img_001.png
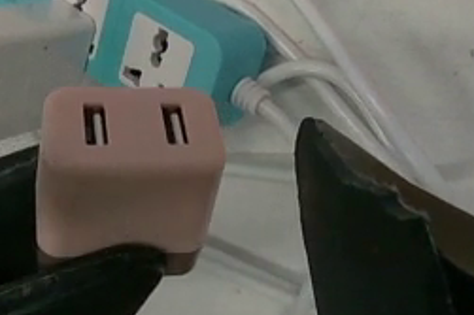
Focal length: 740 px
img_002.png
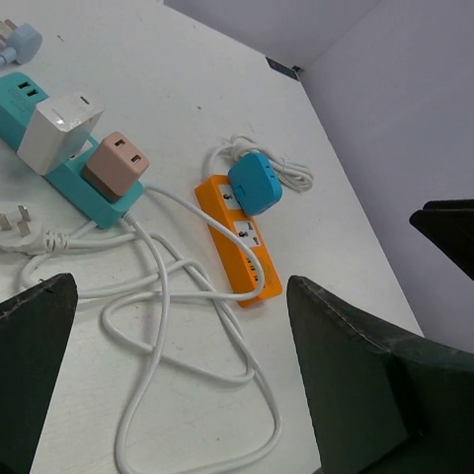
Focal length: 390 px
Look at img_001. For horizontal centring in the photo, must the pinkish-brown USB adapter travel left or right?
right
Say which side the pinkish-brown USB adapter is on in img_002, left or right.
left
